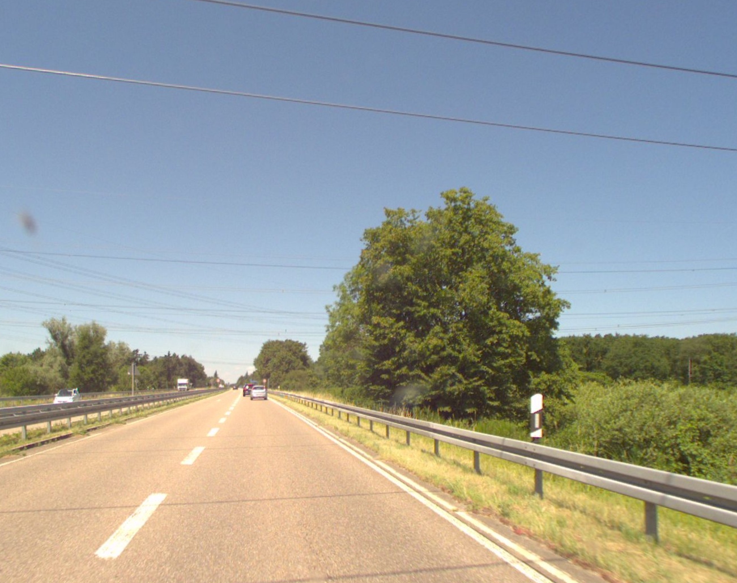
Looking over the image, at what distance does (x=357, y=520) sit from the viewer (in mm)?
5834

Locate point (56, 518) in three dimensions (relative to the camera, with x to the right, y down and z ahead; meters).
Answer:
(-3.54, 2.52, 5.44)

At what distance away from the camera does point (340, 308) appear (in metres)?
37.9

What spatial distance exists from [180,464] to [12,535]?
17.0ft

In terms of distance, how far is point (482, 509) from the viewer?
6.61 m

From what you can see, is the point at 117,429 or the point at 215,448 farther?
the point at 117,429

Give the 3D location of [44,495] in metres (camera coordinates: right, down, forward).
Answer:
(-4.52, 2.77, 6.67)

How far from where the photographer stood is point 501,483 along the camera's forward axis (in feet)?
26.3

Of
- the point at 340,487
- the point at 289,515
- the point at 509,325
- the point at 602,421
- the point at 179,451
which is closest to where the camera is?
the point at 289,515

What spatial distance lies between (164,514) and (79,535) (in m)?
1.10

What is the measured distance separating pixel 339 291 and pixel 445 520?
100.0 ft

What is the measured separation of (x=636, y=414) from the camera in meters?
17.3

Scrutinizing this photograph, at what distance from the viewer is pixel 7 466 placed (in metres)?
9.11

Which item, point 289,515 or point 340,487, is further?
point 340,487

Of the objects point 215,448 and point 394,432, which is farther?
point 394,432

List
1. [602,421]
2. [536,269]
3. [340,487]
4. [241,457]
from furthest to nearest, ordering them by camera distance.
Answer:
1. [536,269]
2. [602,421]
3. [241,457]
4. [340,487]

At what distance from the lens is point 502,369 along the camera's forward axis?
2465cm

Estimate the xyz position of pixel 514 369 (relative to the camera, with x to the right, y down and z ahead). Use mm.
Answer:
(6066, 3437, 25393)

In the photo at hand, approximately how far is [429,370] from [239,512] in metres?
22.4

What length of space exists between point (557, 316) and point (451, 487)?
2022 cm

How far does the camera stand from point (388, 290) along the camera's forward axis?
27.6 meters

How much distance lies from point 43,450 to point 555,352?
910 inches

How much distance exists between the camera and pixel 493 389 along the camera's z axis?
2520 cm
